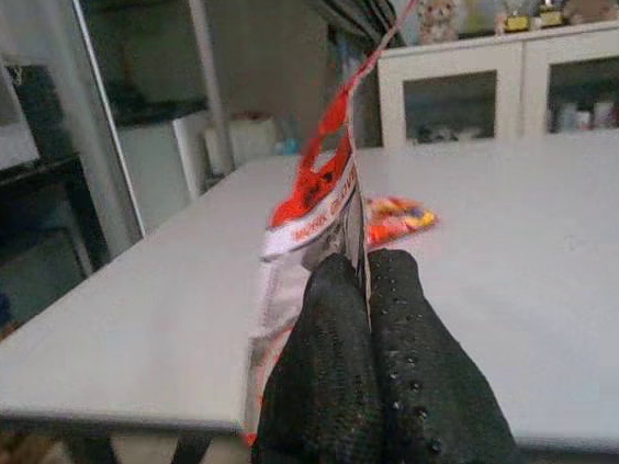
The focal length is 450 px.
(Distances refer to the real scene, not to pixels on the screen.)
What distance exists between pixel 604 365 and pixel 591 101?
1.143 m

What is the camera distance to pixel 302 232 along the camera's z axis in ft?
0.459

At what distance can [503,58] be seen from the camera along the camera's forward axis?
108.2cm

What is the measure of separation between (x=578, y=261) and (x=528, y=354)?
0.141 m

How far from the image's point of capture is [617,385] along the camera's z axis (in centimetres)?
23.7

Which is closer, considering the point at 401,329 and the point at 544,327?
the point at 401,329

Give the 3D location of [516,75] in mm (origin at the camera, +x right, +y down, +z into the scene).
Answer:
(513, -389, 1092)

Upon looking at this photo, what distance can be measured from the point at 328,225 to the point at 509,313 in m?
0.233

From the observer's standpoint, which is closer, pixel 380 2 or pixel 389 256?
pixel 389 256

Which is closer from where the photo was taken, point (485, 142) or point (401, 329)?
point (401, 329)

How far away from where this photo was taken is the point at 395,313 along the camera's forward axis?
0.234 feet

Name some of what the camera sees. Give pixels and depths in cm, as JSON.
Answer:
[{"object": "grey table", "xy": [538, 298], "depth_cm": 32.2}]

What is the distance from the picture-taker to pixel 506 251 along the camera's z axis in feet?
1.306

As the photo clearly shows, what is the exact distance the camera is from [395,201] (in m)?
0.516

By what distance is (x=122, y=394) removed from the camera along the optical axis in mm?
296

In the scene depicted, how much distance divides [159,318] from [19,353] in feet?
0.365

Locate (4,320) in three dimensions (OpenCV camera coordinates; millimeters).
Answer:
(-704, 206, 1031)

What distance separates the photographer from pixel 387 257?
0.302 feet
